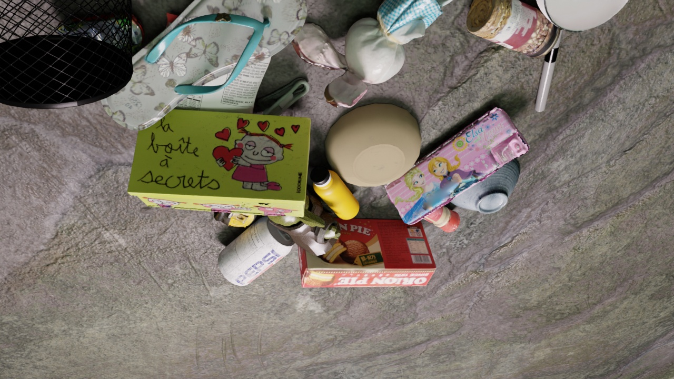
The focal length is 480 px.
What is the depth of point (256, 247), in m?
0.812
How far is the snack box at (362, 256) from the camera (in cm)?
87.2
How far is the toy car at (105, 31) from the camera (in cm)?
55.4
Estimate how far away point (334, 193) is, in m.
0.750
